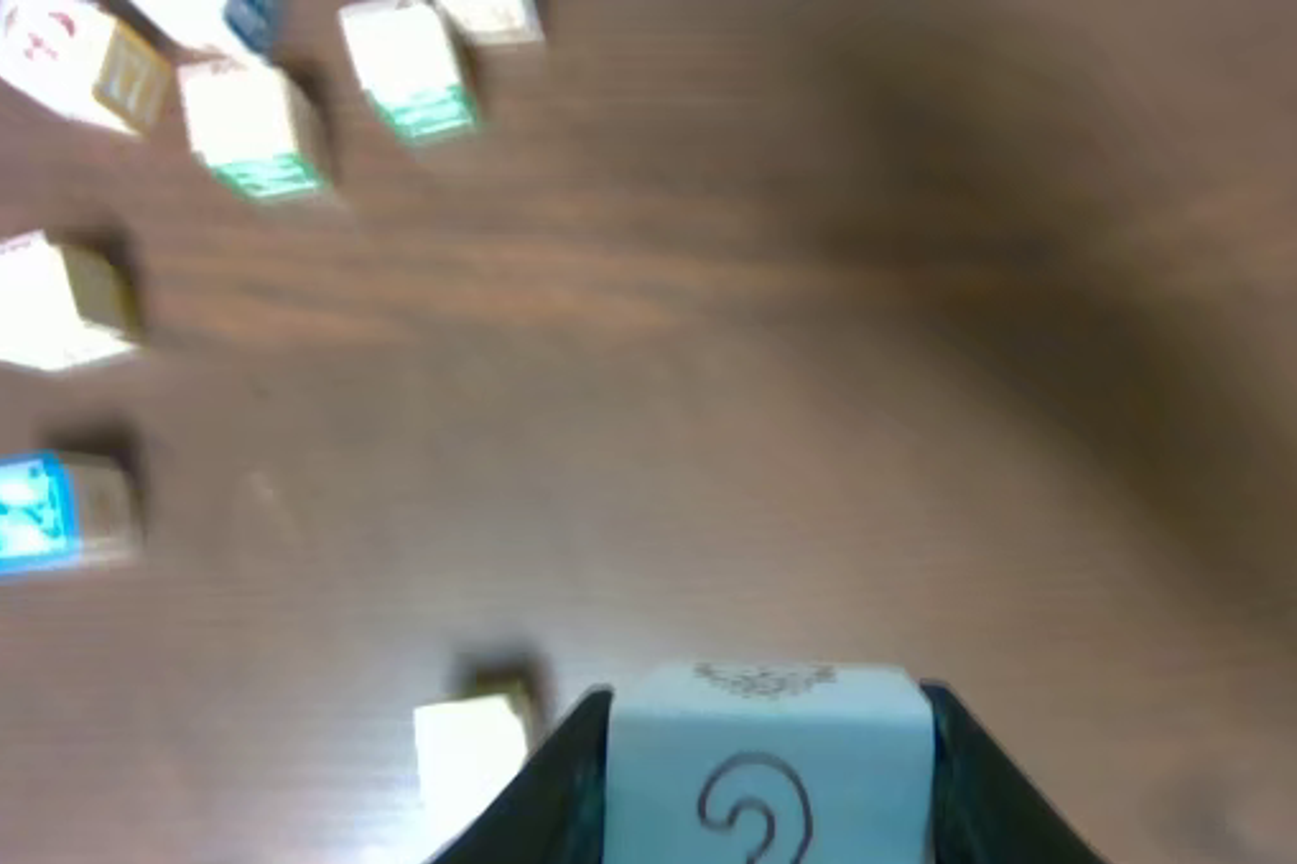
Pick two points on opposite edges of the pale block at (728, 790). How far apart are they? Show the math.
Real size ~ 3.0 cm
Opposite edges: (607, 790), (928, 790)
Size in pixels = 928 - 607 = 321 px
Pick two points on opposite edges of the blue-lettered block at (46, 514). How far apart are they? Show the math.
Real size ~ 3.5 cm
Opposite edges: (40, 455), (53, 566)
Size in pixels = sqrt((53 - 40)**2 + (566 - 455)**2) = 112 px
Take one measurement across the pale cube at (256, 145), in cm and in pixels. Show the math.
Real size ~ 4.5 cm
Opposite edges: (243, 61), (265, 199)
Size in pixels = sqrt((265 - 243)**2 + (199 - 61)**2) = 140 px
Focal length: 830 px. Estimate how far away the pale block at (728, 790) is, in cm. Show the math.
Depth = focal length * real size / size in pixels = 830 * 3.0 / 321 = 7.8 cm
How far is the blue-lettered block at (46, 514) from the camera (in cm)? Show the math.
Depth = focal length * real size / size in pixels = 830 * 3.5 / 112 = 25.9 cm
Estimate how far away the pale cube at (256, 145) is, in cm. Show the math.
Depth = focal length * real size / size in pixels = 830 * 4.5 / 140 = 26.7 cm
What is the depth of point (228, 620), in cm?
28.8
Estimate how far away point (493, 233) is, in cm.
30.7
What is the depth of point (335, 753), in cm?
28.6
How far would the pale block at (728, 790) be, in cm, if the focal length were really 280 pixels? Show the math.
Depth = focal length * real size / size in pixels = 280 * 3.0 / 321 = 2.6 cm
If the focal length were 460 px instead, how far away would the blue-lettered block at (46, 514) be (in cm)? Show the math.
Depth = focal length * real size / size in pixels = 460 * 3.5 / 112 = 14.4 cm
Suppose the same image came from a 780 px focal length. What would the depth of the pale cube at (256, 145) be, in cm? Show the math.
Depth = focal length * real size / size in pixels = 780 * 4.5 / 140 = 25.1 cm
